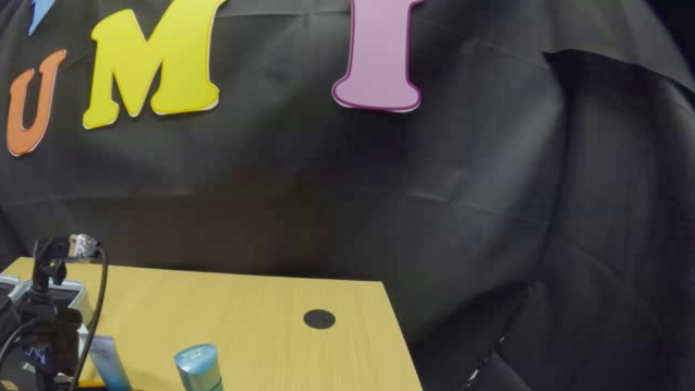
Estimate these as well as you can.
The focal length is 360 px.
| viewer distance to point (53,118) (cm) | 54.6 |
| distance between point (89,208) and point (416,71) (cm) | 74.6 |
| point (416,71) observed depth (cm) | 60.1 |
| point (211,60) depth (from camera) (cm) | 55.6 |
| distance from camera to point (559,109) (cm) | 65.9 |
| point (423,138) camera range (cm) | 64.0 |
| point (89,208) depth (from camera) (cm) | 60.9 |
| 3D dist point (211,60) to point (49,178) (cm) | 48.8 |
